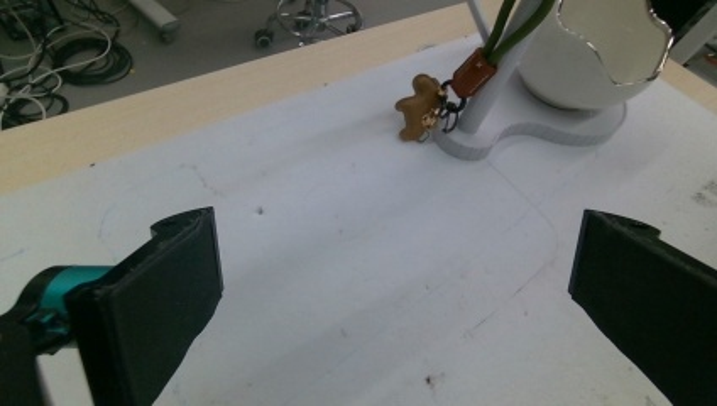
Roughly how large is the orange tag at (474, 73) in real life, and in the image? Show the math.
Actual span ≈ 3.4 cm
Edge pixels: (455, 93), (487, 61)
Span in pixels = √((487 − 455)² + (93 − 61)²) = 45 px
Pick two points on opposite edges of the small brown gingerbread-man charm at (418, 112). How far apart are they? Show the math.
Actual span ≈ 5.4 cm
Edge pixels: (418, 75), (418, 139)
Span in pixels = 139 − 75 = 64 px
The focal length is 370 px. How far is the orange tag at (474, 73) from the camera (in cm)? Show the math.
Depth = focal length × actual span / span in pixels = 370 × 3.4 / 45 = 28.0 cm
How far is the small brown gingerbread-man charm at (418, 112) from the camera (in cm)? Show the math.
Depth = focal length × actual span / span in pixels = 370 × 5.4 / 64 = 31.2 cm
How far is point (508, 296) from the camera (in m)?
0.256
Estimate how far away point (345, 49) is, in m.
0.413
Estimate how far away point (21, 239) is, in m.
0.221
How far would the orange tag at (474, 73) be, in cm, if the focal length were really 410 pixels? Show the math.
Depth = focal length × actual span / span in pixels = 410 × 3.4 / 45 = 31.0 cm
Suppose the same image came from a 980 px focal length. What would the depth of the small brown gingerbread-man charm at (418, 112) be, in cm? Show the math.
Depth = focal length × actual span / span in pixels = 980 × 5.4 / 64 = 82.7 cm
